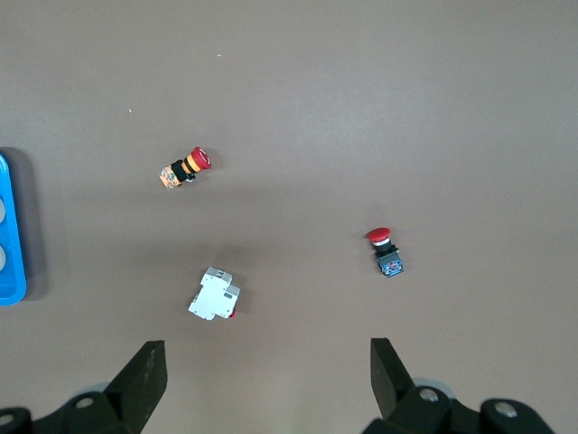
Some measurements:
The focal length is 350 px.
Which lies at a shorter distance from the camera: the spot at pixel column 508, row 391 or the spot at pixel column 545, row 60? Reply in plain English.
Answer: The spot at pixel column 545, row 60 is closer.
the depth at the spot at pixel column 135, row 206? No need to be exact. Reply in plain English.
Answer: The spot at pixel column 135, row 206 sits about 586 mm away.
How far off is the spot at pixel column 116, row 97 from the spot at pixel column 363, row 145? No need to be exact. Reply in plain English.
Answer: roughly 403 mm
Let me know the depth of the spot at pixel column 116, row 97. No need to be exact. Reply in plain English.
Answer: Depth: 553 mm.
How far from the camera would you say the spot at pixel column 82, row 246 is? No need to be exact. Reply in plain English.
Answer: Maybe 598 mm.
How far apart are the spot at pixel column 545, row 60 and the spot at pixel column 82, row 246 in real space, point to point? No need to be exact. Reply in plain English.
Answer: Roughly 820 mm.
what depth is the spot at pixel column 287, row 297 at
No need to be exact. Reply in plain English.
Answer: Maybe 619 mm.
